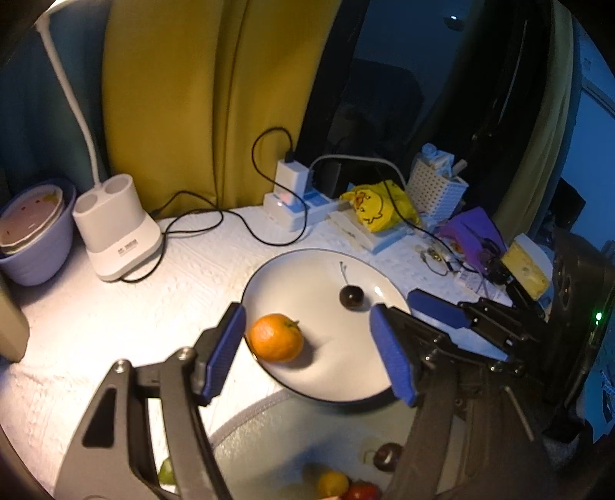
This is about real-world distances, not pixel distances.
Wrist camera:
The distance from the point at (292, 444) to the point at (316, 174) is 37.0 cm.
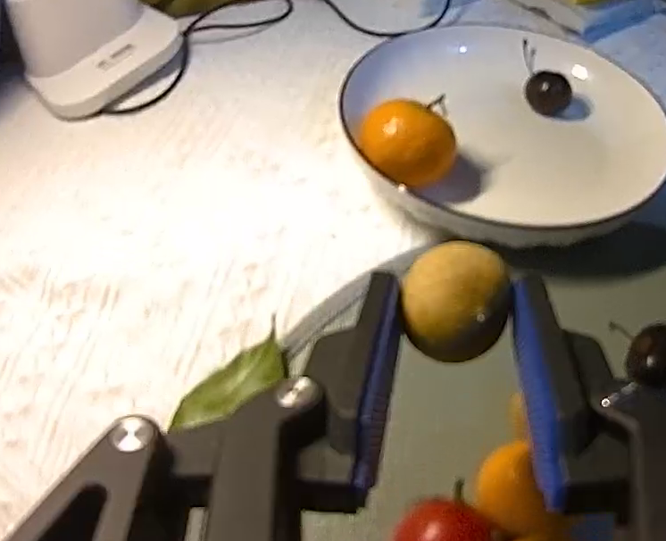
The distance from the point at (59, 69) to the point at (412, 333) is 31.3 cm.
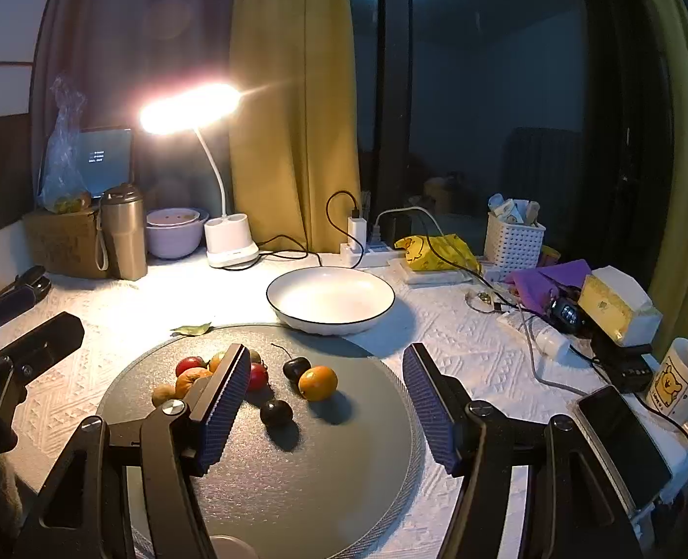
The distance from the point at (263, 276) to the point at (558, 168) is 87.2 cm.
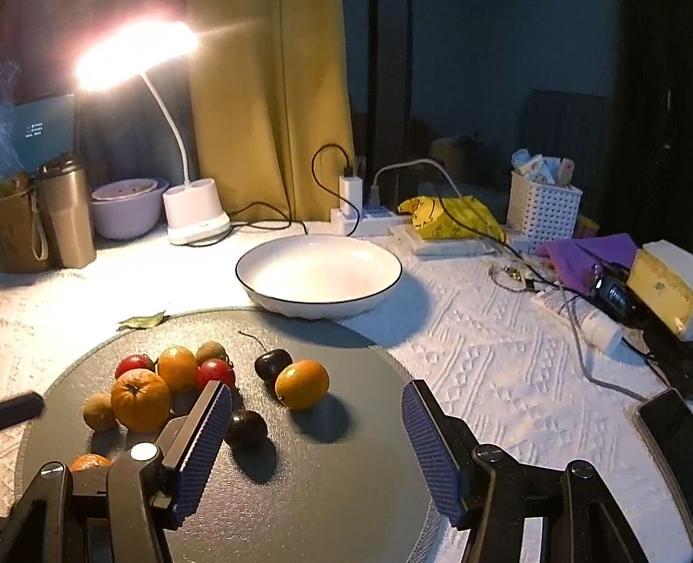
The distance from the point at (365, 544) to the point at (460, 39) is 72.0 cm.
